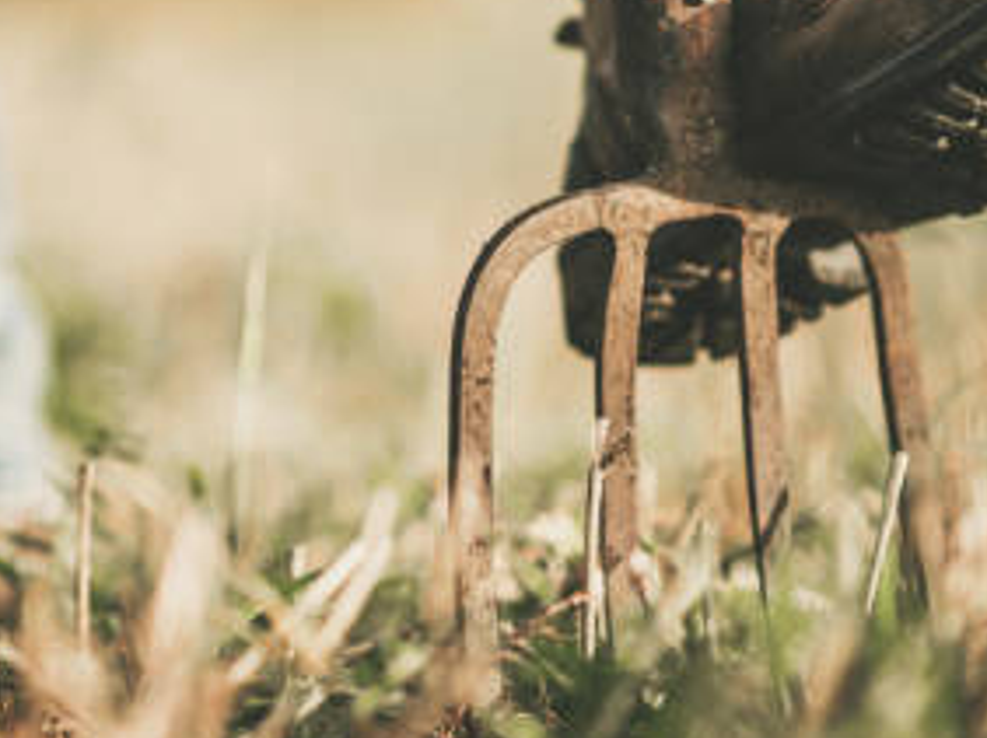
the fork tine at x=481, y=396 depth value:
67.3cm.
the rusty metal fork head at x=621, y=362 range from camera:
69.5cm.
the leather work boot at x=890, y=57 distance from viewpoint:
64.7cm.
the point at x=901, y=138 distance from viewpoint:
66.5cm.
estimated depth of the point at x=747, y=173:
71.8cm.
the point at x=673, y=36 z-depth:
71.3cm.
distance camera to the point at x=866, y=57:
65.7cm.
